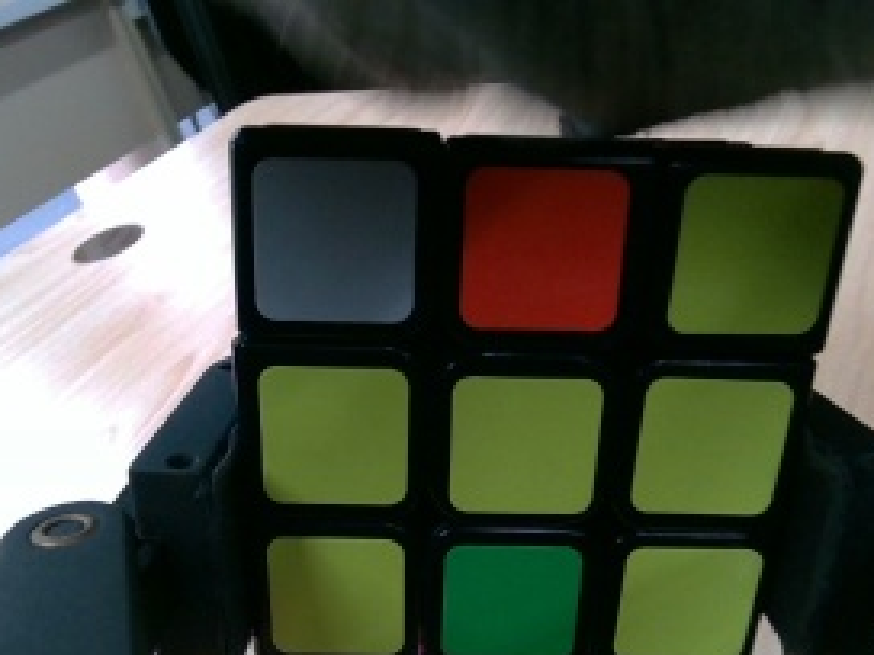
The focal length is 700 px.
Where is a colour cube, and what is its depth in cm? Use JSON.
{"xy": [541, 419], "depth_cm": 7.6}
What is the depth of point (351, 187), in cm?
7.0
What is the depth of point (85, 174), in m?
1.637
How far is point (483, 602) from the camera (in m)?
0.082
